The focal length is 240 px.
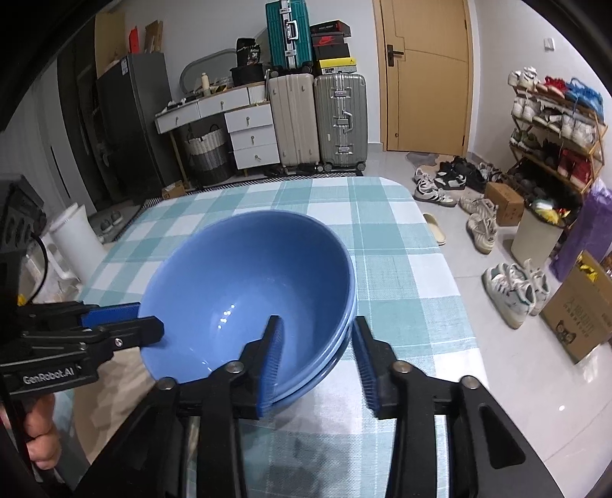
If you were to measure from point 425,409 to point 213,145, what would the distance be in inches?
78.79

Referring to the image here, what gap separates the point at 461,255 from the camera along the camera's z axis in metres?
0.915

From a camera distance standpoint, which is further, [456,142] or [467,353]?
[456,142]

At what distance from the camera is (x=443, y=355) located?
0.198 meters

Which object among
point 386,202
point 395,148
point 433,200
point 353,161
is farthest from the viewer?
point 395,148

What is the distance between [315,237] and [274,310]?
7.3 cm

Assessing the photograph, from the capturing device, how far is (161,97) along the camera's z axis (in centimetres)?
139.0

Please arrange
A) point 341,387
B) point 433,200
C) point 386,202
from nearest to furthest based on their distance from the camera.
point 341,387 < point 386,202 < point 433,200

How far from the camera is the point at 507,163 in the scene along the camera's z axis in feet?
4.449

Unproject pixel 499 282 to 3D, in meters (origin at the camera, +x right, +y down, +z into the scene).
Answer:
(0.702, 0.068, 0.699)

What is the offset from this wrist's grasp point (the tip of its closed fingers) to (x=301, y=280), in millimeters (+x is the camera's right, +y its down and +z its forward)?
(-14, -23, 68)

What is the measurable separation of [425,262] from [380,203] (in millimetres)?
163

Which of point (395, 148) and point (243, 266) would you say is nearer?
point (243, 266)

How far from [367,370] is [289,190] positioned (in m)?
0.456

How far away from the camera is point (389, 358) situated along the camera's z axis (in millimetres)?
84

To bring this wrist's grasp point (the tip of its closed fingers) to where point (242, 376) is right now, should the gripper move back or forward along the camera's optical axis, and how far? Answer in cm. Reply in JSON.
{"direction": "back", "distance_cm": 5.7}

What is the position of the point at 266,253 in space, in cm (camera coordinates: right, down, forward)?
(-4.6, -1.1, 21.1)

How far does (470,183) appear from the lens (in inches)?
52.76

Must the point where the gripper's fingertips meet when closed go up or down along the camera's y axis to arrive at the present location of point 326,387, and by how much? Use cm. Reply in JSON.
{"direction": "down", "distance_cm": 7.5}

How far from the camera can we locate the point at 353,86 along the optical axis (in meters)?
1.211

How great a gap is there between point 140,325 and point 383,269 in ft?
0.882

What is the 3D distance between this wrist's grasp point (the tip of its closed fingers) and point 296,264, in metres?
0.082

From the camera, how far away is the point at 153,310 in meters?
0.154

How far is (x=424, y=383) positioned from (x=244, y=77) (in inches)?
73.32

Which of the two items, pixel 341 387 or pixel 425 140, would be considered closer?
pixel 341 387

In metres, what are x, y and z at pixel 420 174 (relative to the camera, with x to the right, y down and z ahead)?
(0.725, -0.629, 1.443)

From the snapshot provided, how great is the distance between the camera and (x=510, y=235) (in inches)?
38.85
